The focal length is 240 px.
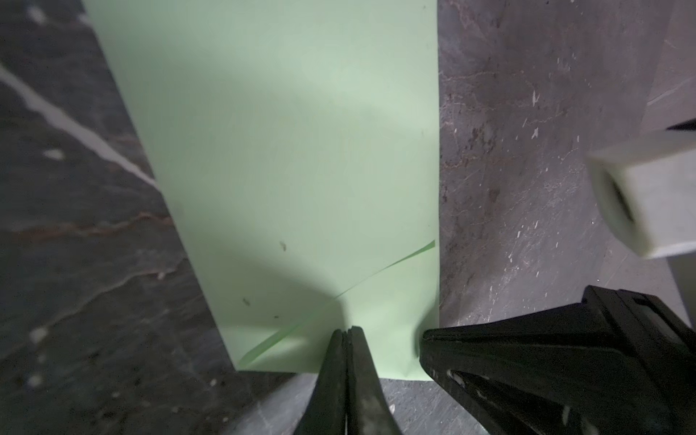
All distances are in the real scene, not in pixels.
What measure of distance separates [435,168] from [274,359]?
0.323ft

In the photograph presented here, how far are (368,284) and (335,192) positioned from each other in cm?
4.1

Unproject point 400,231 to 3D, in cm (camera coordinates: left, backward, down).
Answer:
(-2.4, -10.8, 1.0)

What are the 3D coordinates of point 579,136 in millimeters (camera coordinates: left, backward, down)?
(-231, -241, -64)

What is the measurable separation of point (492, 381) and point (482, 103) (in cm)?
13.3

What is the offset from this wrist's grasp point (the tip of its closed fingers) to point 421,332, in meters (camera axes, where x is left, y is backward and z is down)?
(-0.041, -0.039, 0.014)

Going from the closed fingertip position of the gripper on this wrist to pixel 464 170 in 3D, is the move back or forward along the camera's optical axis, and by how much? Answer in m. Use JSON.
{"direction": "forward", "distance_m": 0.037}

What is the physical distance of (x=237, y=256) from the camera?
0.070 meters

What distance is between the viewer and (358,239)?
9.5 cm

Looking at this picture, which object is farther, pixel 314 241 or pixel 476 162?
pixel 476 162

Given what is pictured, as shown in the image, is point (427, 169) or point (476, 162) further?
point (476, 162)

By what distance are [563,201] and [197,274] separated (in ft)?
1.065

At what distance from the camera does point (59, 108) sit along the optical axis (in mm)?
46

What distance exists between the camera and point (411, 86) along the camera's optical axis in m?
0.097

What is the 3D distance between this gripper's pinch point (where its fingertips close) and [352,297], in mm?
17

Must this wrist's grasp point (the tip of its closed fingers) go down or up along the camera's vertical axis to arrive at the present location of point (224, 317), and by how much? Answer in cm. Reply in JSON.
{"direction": "up", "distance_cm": 2.1}

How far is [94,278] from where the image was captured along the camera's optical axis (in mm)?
53

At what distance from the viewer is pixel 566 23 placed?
6.83 inches

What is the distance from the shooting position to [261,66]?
0.213 ft

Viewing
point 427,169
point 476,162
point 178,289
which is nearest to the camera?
point 178,289

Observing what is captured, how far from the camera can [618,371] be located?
0.083m

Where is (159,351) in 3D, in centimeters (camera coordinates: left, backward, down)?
(4.9, -6.3, 3.5)

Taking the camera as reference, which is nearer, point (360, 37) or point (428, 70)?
point (360, 37)

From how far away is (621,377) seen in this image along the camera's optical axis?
3.20 inches

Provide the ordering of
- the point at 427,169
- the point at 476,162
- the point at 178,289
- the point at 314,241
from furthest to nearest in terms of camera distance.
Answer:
the point at 476,162
the point at 427,169
the point at 314,241
the point at 178,289

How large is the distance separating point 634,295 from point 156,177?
195 mm
